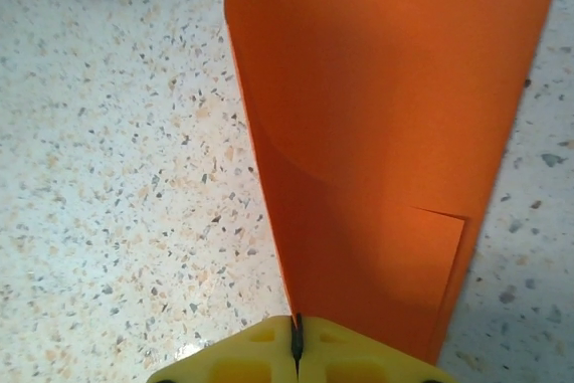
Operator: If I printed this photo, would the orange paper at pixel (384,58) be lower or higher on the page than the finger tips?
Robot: The orange paper at pixel (384,58) is higher in the photo.
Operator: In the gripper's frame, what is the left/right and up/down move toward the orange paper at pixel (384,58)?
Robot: Move 0.025 m right and 0.057 m up.
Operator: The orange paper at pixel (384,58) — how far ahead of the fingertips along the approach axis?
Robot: Close to 0.051 m.
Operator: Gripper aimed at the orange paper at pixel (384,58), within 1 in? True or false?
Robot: false
